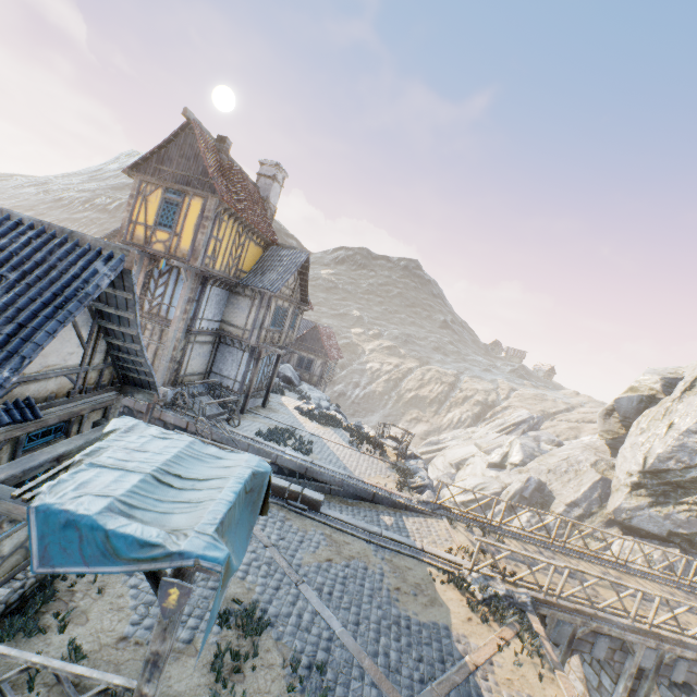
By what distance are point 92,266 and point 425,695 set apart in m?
9.75

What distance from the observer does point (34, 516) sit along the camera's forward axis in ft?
14.0

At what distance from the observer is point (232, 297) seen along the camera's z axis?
1931 cm

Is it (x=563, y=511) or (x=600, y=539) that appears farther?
(x=563, y=511)

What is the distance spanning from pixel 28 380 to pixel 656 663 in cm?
1854

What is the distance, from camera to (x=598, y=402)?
75688 millimetres

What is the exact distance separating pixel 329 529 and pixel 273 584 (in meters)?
3.18

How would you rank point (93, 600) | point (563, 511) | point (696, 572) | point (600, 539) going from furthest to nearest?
point (563, 511), point (600, 539), point (696, 572), point (93, 600)

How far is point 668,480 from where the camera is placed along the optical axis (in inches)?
941

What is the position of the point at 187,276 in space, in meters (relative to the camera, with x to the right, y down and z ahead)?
(-7.38, -3.33, 16.02)

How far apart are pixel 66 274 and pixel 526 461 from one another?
42082 mm

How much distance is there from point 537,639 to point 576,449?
3319cm

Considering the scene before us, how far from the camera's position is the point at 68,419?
6.19 metres

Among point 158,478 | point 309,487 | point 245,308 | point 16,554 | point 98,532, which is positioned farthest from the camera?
point 245,308

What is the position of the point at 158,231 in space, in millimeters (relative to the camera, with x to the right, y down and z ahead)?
(-8307, -5118, 15234)

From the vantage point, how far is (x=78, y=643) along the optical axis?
5785mm

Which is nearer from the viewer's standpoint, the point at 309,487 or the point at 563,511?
the point at 309,487

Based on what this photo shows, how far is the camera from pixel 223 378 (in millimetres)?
19969

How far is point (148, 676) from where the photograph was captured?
4.45m

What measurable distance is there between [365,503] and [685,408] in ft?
84.4

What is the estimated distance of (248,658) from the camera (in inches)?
245

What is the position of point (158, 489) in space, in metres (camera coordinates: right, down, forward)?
(-2.97, 2.20, 5.44)
